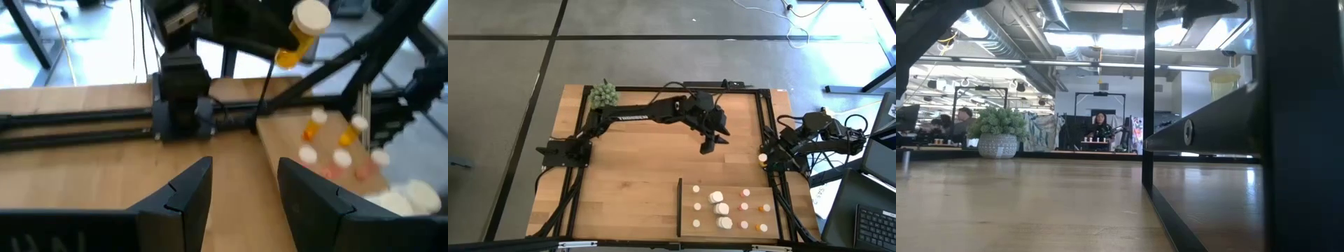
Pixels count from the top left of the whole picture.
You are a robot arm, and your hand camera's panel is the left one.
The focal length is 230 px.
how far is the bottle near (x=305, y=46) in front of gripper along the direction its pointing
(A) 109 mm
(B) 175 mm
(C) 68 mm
A
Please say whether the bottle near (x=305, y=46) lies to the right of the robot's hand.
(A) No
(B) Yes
B
